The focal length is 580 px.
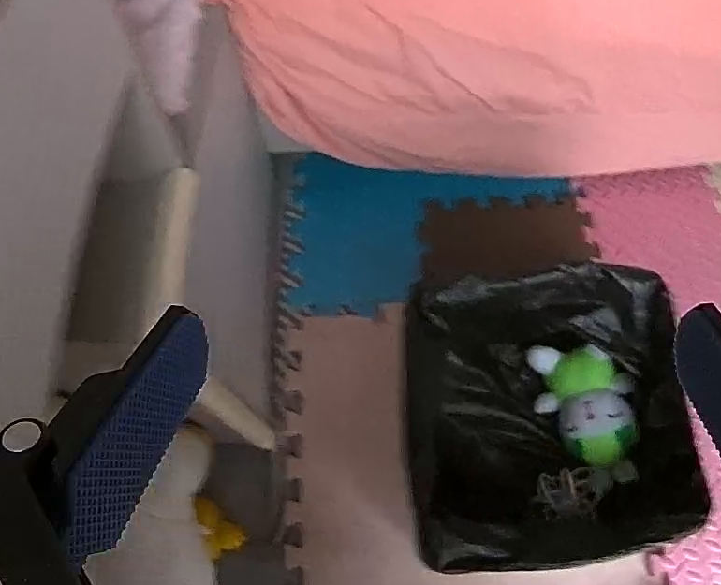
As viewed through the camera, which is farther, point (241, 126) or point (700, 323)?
point (241, 126)

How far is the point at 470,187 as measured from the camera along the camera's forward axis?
992mm

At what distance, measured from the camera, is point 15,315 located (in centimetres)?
27.1

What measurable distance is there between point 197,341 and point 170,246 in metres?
0.416

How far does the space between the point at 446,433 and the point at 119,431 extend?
595mm

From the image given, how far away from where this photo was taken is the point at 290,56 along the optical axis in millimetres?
726

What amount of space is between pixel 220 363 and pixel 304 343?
11.36 inches

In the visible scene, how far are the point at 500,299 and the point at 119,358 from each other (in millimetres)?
426

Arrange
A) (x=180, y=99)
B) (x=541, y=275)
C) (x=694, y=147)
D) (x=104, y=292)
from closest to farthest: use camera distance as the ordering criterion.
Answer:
(x=104, y=292) → (x=180, y=99) → (x=541, y=275) → (x=694, y=147)

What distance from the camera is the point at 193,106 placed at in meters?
0.587

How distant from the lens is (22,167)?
27.5 centimetres

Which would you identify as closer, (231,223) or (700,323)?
(700,323)

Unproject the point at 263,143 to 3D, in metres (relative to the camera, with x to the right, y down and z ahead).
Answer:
(-0.153, -0.225, 0.873)

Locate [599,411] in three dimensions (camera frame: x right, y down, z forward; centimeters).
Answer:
(30.7, 16.8, 71.5)

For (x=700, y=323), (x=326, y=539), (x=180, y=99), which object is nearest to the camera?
(x=700, y=323)

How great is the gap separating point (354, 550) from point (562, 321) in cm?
42.3

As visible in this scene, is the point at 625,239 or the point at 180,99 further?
the point at 625,239

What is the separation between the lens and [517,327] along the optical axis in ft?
2.437

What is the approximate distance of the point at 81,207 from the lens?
0.350m

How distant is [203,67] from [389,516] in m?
0.624

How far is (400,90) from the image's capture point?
2.514ft

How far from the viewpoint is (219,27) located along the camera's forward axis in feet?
2.114

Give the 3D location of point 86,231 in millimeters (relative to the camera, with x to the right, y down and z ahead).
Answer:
(-264, -46, 513)
